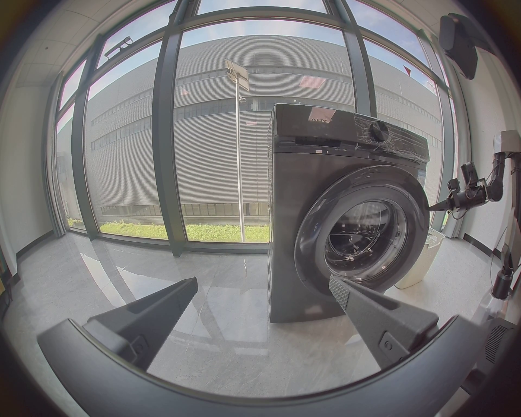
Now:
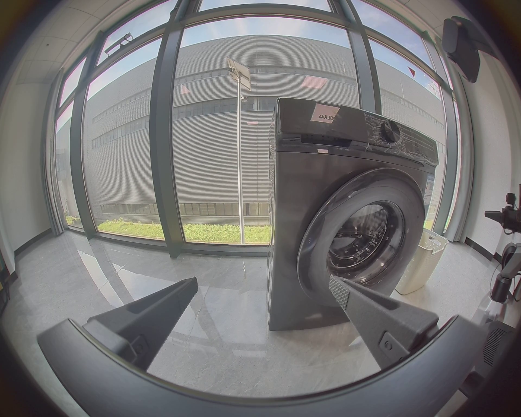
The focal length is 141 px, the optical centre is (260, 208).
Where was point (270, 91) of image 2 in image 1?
[269, 91]
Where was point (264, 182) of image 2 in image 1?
[263, 182]
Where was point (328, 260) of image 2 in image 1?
[325, 255]
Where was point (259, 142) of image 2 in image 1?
[258, 142]
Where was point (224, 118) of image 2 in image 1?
[223, 119]
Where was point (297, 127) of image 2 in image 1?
[294, 128]
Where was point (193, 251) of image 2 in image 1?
[196, 249]
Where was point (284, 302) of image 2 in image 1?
[284, 295]
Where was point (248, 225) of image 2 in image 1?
[249, 225]
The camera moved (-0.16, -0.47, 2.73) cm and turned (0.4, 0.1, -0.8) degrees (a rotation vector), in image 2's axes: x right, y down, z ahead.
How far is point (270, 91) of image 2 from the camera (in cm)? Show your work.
Same point in image 1: (269, 91)
Lens distortion: too large to triangulate
Depth by eye ≈ 75.2 cm
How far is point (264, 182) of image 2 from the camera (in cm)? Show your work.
Same point in image 1: (263, 182)
Lens distortion: small
With the camera's turn undone = (263, 182) rotated by (-0.4, -0.1, 0.8) degrees = (263, 183)
Disparity in x = 263 - 264 = -1 px, too small to triangulate
Depth by eye ≈ 95.0 cm
